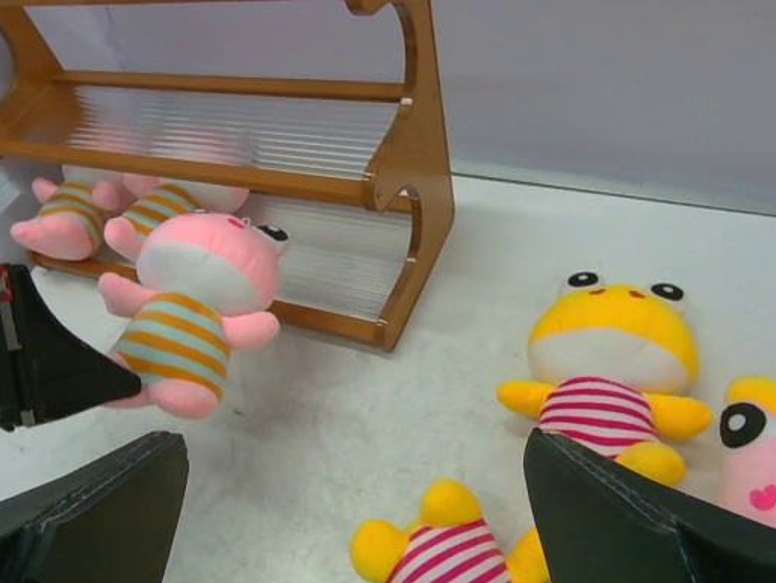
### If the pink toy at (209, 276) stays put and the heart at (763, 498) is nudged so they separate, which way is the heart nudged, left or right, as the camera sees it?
right

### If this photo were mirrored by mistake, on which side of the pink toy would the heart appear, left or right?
left

